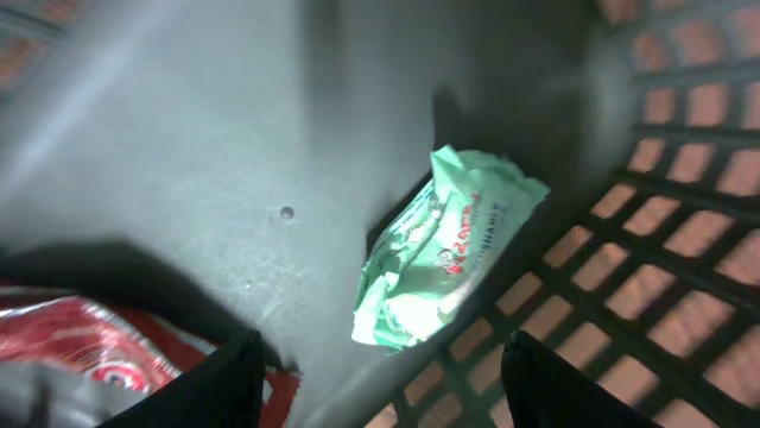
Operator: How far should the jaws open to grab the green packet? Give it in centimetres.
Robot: 5.1 centimeters
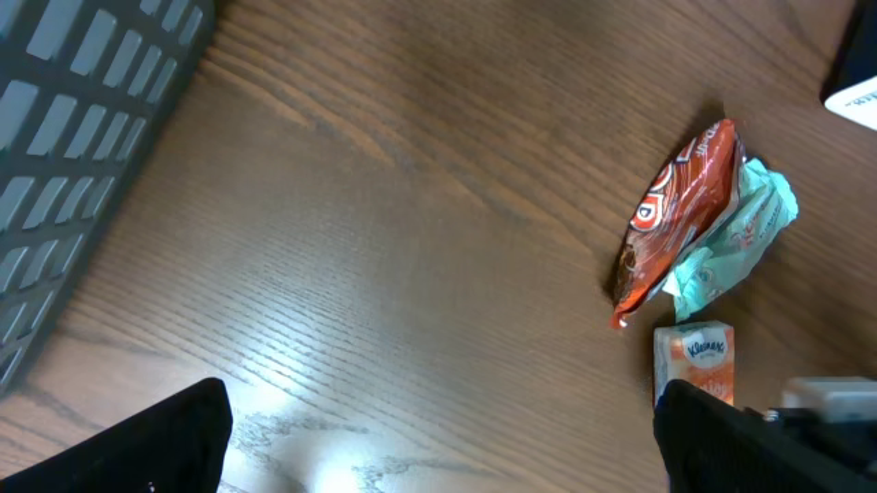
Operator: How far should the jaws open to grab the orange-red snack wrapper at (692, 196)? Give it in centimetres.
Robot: 4.8 centimeters
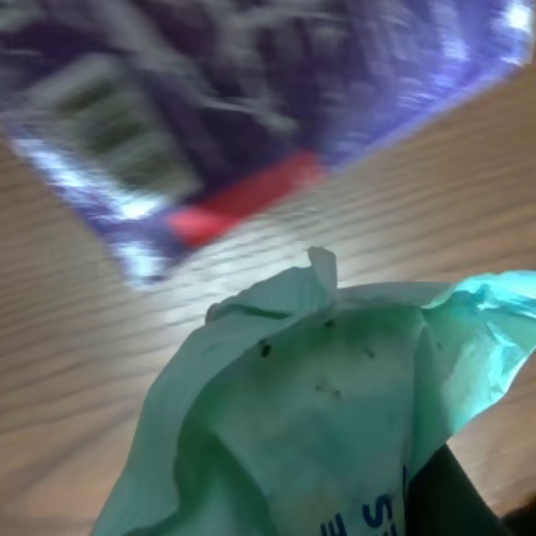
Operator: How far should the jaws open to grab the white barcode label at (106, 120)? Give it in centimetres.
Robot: 2.5 centimeters
